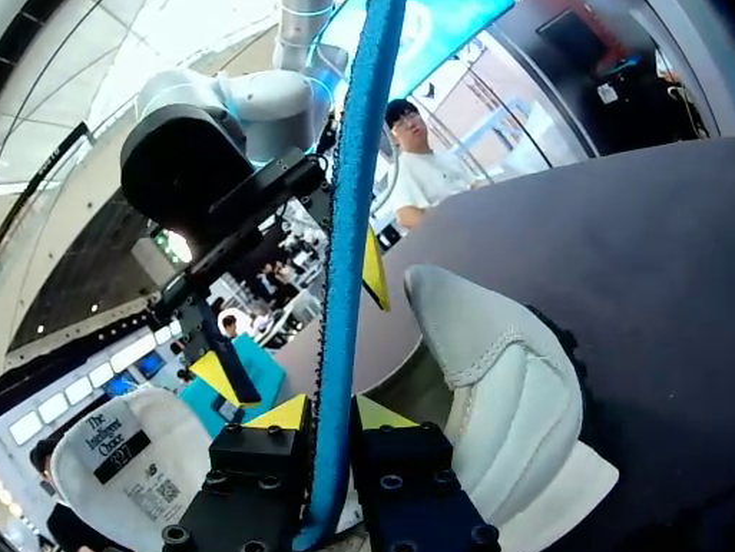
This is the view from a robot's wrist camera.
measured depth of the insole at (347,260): 2.5 in.
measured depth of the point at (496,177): 67.7 in.
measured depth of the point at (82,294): 175.9 in.
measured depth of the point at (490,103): 115.7 in.
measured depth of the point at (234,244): 6.8 in.
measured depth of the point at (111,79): 115.6 in.
